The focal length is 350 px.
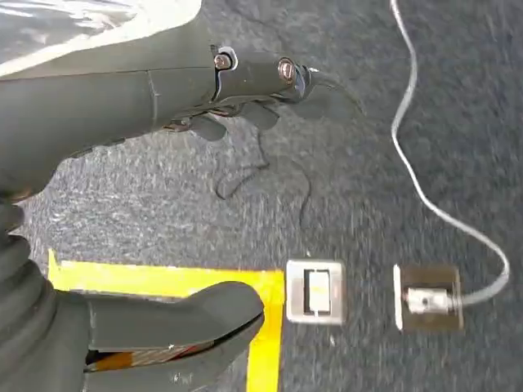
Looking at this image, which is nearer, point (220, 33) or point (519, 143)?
point (519, 143)

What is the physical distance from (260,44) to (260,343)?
2.349ft

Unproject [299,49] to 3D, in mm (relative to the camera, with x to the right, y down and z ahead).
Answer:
(93, -364, 872)

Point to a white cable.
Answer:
(445, 217)

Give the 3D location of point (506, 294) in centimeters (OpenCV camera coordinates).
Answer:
(47.3, 19.1, 66.2)

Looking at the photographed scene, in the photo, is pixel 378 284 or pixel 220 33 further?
pixel 220 33

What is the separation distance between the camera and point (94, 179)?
0.906m

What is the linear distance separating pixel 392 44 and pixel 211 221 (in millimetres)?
600

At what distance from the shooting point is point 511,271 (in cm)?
66.8

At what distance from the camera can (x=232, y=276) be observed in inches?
30.57

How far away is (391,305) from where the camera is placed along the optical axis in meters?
0.697

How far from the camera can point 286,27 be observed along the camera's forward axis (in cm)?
89.5

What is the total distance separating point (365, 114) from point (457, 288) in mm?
417

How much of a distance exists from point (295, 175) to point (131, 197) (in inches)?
16.15

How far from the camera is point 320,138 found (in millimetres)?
808

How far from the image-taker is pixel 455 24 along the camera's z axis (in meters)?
0.807

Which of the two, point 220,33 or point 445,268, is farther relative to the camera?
point 220,33

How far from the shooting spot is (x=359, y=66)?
2.725 feet
